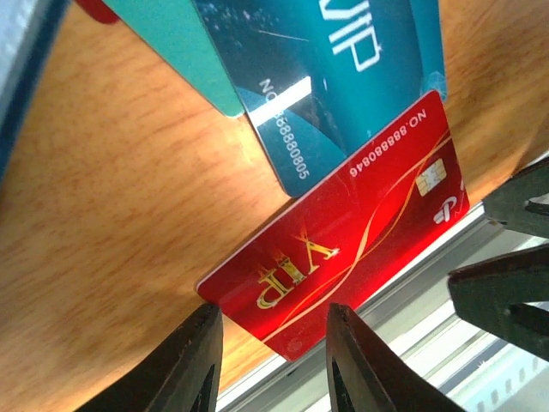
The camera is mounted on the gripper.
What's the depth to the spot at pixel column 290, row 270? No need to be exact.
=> 10 cm
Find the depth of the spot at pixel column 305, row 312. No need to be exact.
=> 11 cm
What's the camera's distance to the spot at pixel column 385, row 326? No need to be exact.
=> 14 cm
